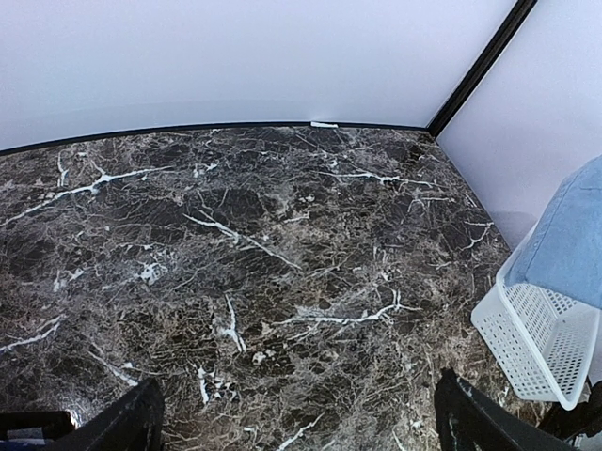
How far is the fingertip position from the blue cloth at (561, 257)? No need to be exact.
My estimate: 0.38 metres.

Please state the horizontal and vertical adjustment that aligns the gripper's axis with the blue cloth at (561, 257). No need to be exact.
It's 0.32 metres to the right and 0.07 metres down in the gripper's frame.

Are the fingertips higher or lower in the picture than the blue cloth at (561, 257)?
In the picture, the fingertips appear lower than the blue cloth at (561, 257).

